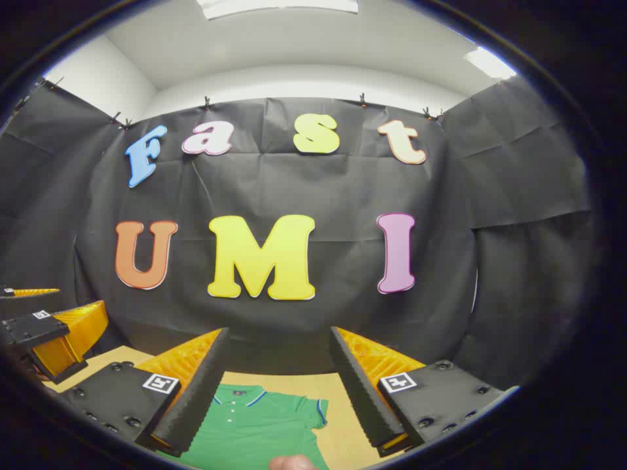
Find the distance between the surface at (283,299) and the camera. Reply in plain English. Estimated at 62.5 centimeters.
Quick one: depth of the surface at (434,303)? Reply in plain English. The surface at (434,303) sits about 68.9 centimeters away.
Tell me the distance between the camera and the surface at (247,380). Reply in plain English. Somewhere near 53.2 centimeters.
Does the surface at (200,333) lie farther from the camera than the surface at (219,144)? no
